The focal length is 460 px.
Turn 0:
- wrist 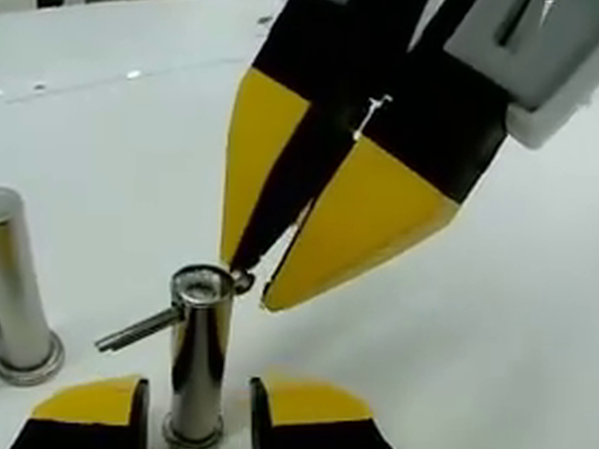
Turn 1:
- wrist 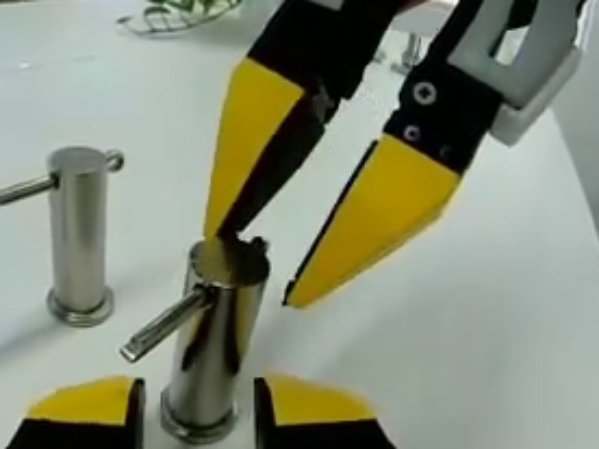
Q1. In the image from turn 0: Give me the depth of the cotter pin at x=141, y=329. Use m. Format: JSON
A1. {"value_m": 0.091}

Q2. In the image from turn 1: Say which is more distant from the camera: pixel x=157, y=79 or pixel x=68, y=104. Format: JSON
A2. {"value": "pixel x=157, y=79"}

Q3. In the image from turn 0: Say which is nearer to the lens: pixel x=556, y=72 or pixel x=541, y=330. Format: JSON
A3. {"value": "pixel x=556, y=72"}

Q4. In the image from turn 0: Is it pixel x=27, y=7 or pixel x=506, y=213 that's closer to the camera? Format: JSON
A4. {"value": "pixel x=506, y=213"}

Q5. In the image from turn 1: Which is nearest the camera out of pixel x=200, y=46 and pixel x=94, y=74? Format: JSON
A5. {"value": "pixel x=94, y=74"}

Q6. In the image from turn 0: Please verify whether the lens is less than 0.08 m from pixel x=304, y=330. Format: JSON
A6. {"value": false}

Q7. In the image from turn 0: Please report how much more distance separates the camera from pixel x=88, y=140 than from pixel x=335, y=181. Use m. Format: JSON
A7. {"value_m": 0.192}

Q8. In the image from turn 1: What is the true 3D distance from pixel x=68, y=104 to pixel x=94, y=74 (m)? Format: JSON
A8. {"value_m": 0.107}

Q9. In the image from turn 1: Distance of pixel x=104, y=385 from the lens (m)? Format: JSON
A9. {"value_m": 0.095}

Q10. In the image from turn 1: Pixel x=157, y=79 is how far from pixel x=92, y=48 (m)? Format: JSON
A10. {"value_m": 0.157}

